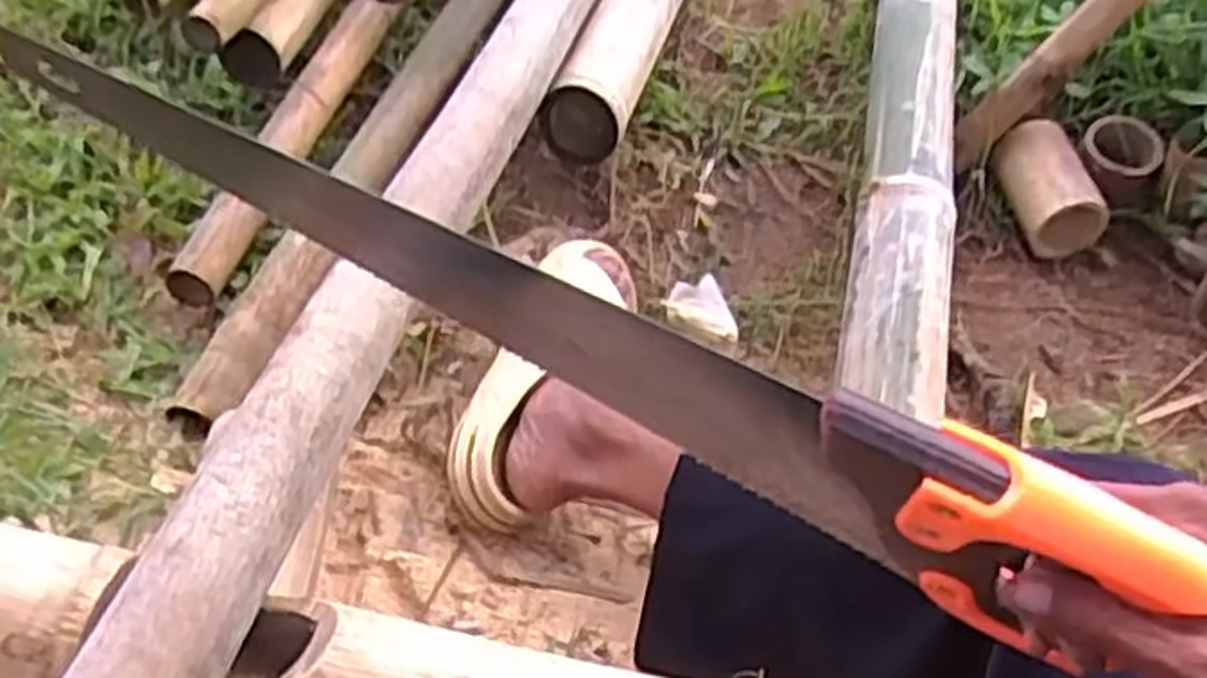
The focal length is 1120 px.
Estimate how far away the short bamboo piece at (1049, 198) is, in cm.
111.9
